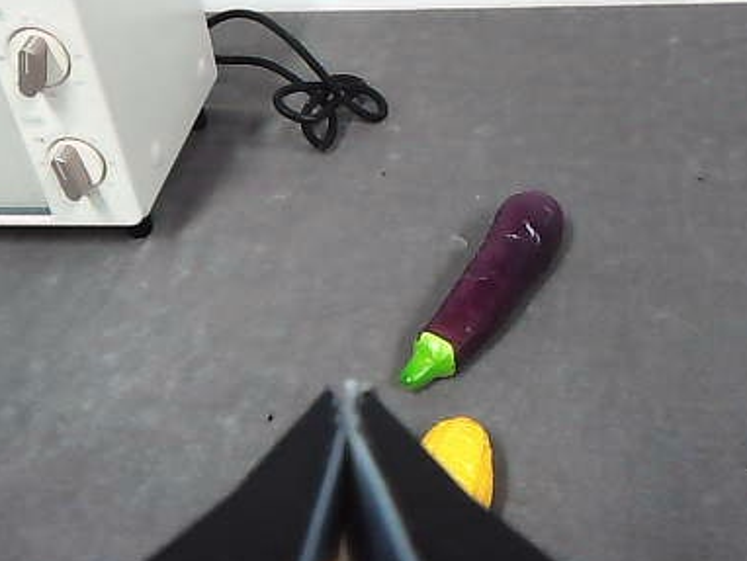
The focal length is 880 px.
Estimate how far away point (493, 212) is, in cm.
61.0
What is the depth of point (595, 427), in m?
0.461
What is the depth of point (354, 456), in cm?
10.8
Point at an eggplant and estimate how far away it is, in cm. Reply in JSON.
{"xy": [519, 247], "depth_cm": 52.0}
